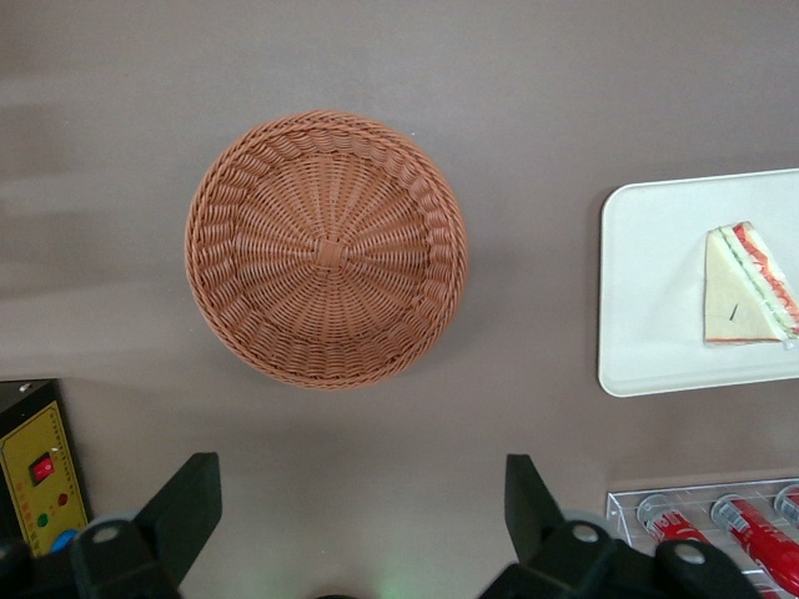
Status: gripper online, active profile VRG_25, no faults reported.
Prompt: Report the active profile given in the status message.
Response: VRG_25

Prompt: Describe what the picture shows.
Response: A round woven basket sits on a grey surface beside a sandwich wedge on a white plate, with red cans in a clear holder, a black and yellow device with a red switch, and black gripper fingers along the bottom edge.

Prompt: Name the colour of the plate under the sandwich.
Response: The plate is white.

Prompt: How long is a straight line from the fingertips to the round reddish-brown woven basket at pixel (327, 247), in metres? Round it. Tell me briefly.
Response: It's 0.40 metres.

